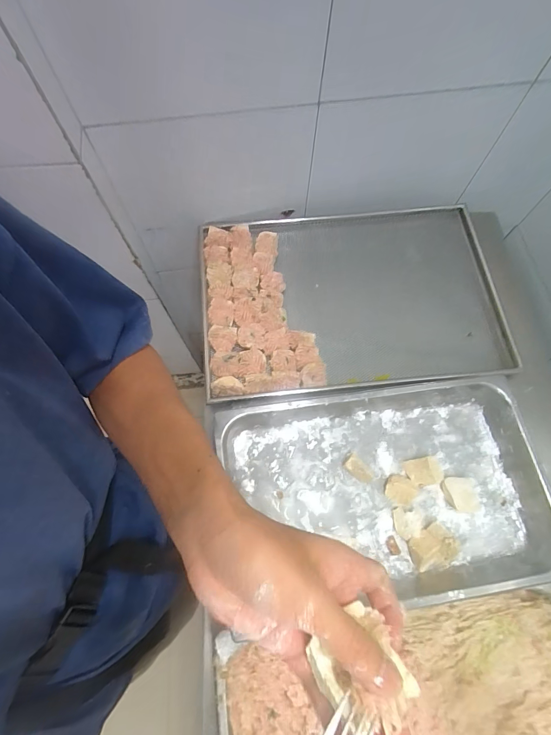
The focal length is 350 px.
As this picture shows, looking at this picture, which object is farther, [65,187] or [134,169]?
[134,169]

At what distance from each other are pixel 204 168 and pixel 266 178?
14.6 centimetres

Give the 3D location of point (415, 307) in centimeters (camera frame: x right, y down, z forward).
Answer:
(30.7, -13.2, 75.7)

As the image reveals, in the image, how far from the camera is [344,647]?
187mm

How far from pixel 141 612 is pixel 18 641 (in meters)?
0.183

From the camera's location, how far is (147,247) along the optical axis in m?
0.907

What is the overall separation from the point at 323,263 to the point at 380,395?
0.355 m

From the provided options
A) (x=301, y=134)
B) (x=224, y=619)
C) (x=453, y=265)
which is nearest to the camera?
(x=224, y=619)

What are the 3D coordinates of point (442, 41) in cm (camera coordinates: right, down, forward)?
(25.1, -49.3, 52.1)

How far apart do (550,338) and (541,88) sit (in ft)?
1.856

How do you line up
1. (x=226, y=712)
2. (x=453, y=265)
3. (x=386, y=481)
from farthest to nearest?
(x=453, y=265) > (x=386, y=481) > (x=226, y=712)

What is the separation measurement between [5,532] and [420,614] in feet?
1.808

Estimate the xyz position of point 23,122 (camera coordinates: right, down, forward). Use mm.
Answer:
(-361, -351, 495)

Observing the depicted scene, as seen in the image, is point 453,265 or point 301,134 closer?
point 301,134

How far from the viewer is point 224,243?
29.68 inches

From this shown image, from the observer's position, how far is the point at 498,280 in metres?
0.913

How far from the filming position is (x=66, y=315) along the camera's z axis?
10.76 inches

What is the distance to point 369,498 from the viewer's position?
1.931 ft

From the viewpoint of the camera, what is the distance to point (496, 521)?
0.612 meters

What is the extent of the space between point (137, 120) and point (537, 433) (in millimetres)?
1309

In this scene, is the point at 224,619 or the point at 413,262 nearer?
the point at 224,619

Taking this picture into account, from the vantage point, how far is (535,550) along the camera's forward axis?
582 mm

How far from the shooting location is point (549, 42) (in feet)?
1.888
